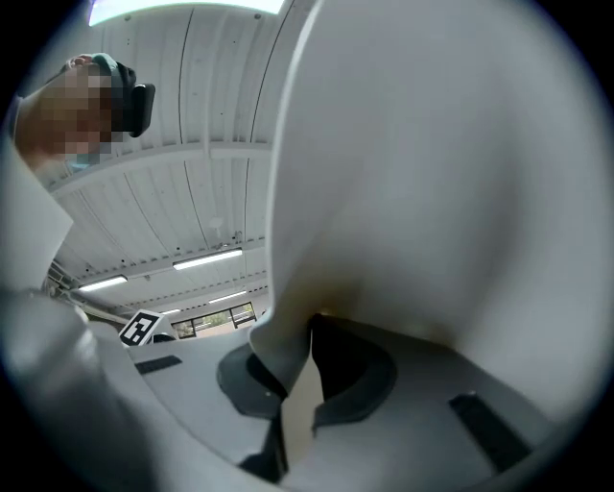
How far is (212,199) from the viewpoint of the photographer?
170.5 centimetres

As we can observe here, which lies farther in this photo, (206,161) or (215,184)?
(215,184)

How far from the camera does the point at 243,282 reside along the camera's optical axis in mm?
4317

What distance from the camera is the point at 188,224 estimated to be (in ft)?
5.960

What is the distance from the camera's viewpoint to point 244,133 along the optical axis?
1219 millimetres

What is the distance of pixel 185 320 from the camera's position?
451.9cm

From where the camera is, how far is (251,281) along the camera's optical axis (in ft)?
14.626

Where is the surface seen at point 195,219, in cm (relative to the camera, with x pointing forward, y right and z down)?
(181.4, -170.1, -37.9)

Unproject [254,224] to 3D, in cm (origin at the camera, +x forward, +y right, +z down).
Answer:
(253.2, -100.8, -37.8)

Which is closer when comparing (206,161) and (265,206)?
(206,161)

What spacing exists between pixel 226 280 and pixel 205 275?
79.1 cm

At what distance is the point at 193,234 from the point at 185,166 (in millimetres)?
1220

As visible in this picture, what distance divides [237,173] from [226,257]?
1.412 metres

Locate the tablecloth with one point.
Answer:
[432, 173]

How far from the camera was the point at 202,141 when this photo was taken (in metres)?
1.056

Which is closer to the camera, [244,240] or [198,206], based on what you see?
[198,206]

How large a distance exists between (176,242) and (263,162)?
76.98 inches

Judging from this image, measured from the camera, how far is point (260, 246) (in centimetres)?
293.7
